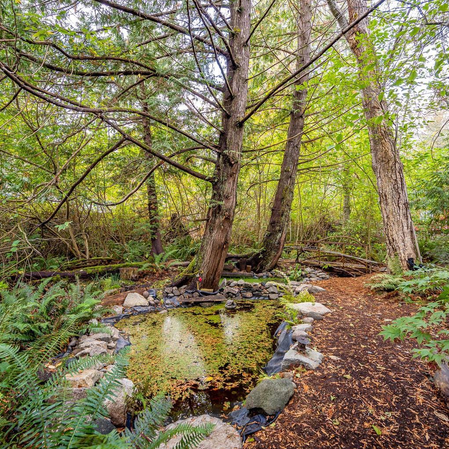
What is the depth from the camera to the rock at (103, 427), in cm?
191.7
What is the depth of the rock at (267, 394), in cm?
199.0
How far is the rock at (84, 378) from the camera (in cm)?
234.6
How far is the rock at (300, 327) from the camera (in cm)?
311.3
